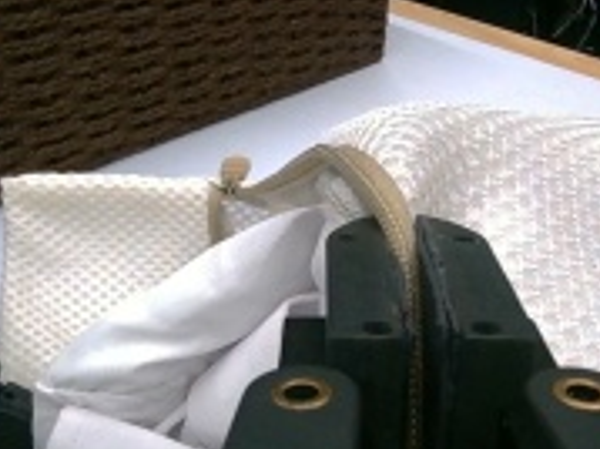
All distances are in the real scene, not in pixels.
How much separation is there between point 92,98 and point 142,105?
2.8cm

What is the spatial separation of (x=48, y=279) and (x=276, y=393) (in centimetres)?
19.9

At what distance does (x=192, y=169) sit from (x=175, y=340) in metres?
0.192

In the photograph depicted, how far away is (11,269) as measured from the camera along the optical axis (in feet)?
0.831

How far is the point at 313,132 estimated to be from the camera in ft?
1.331

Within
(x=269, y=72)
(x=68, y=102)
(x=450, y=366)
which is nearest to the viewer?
(x=450, y=366)

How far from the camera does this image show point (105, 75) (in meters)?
0.351

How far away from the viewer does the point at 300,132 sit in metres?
0.406

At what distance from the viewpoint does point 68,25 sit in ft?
1.081

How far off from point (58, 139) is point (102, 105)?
0.086 ft

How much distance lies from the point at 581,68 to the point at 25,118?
363 millimetres

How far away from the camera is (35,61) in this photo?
326 millimetres

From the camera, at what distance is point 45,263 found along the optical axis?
0.255 m

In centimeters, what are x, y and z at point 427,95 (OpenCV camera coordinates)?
(7.8, -7.9, 44.6)

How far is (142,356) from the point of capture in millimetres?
186

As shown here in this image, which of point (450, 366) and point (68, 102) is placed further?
point (68, 102)

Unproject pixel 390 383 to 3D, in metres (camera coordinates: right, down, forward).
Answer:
(0.010, 0.017, 0.079)

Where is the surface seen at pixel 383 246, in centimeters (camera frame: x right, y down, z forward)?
(1.2, 0.3, 10.6)

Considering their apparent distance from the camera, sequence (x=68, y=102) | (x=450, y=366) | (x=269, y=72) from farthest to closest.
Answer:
(x=269, y=72), (x=68, y=102), (x=450, y=366)

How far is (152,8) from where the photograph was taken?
1.162 ft

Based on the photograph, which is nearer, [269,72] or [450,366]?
[450,366]

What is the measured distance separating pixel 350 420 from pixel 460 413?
0.016m
